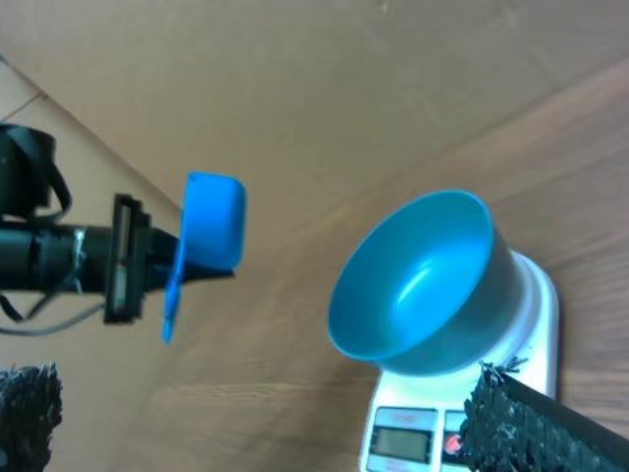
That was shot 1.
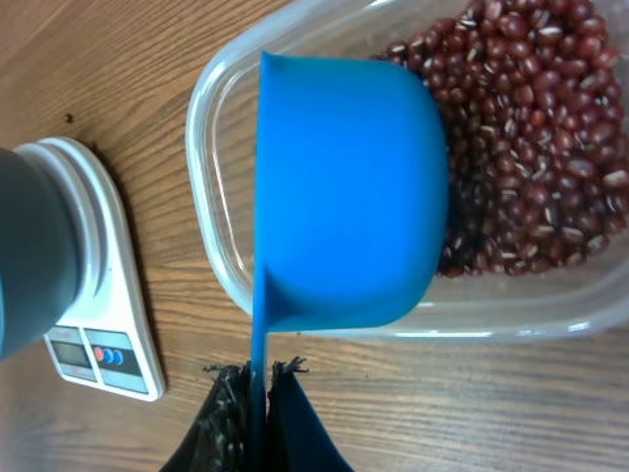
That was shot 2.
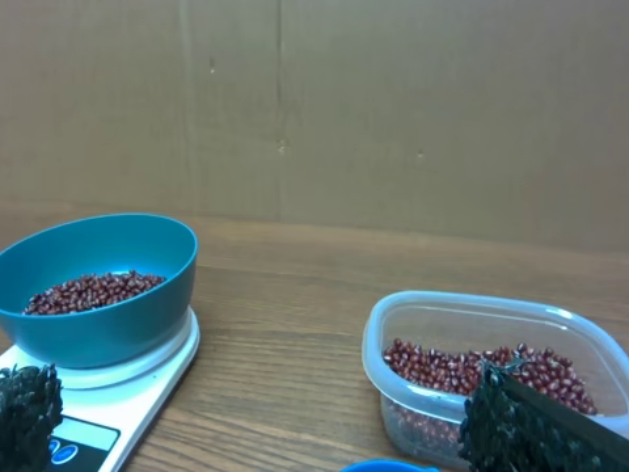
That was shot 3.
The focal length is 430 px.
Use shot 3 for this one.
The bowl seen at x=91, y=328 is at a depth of 26 cm.
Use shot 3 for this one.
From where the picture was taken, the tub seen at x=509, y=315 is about 33 cm away.
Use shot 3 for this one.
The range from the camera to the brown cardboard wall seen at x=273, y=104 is 59 cm.
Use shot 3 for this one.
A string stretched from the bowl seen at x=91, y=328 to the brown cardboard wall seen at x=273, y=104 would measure 42 cm.
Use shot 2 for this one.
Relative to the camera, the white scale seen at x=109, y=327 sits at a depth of 32 cm.
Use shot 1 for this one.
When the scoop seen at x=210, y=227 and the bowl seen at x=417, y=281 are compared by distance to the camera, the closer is the scoop.
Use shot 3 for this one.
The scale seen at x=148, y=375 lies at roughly 32 cm from the camera.
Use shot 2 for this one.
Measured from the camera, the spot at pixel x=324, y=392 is 25 cm away.
